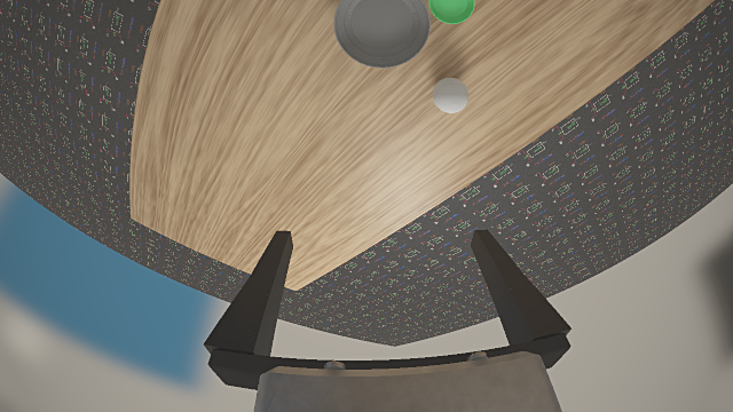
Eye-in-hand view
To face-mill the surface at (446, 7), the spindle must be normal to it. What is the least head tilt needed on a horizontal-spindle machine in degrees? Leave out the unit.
90
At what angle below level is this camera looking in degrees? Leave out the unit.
40
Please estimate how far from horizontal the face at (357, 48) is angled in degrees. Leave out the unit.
49
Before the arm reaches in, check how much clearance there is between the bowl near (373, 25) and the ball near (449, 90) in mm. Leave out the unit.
59
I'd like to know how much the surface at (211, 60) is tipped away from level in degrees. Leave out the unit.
0
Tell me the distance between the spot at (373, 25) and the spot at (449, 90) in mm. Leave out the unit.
145
